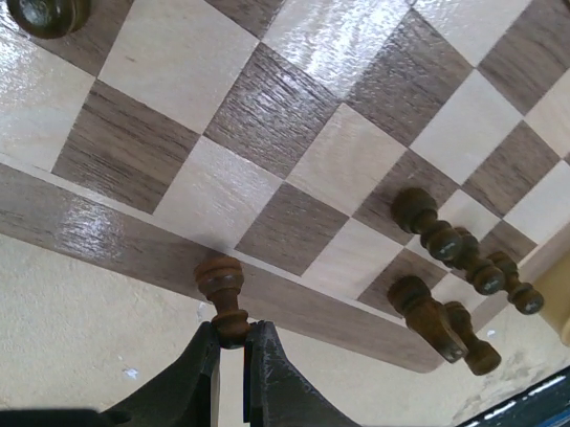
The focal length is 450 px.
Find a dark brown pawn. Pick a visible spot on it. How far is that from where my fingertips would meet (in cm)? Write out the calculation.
Where the fingertips would meet: at (242, 331), depth ≈ 14.8 cm
Dark brown pawn: at (415, 211), depth ≈ 15.4 cm
Forward = object depth − fingertip depth = 15.4 − 14.8 = 0.6 cm
Right of the fingertips ≈ 5.9 cm
Down from the fingertips ≈ -4.0 cm
Total distance = √(forward² + right² + down²) = √(0.6² + 5.9² + (-4.0)²) = 7.2 cm
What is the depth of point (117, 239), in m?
0.141
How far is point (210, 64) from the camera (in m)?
0.116
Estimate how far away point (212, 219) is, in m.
0.145
